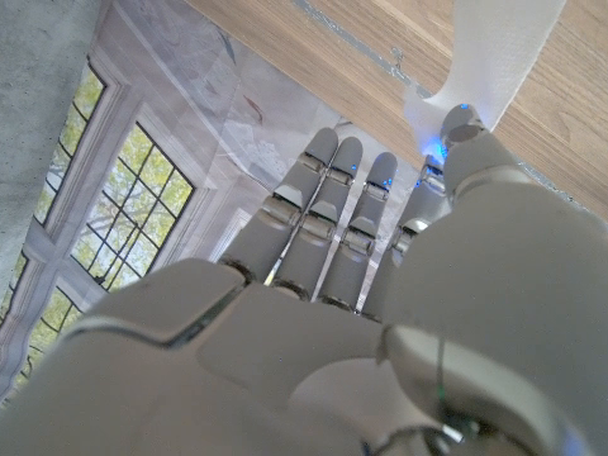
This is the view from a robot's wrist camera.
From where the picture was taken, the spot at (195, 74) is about 600 millimetres away.
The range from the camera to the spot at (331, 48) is 367 millimetres.
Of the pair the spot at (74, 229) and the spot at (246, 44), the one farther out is the spot at (74, 229).
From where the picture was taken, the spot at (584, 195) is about 268 millimetres away.
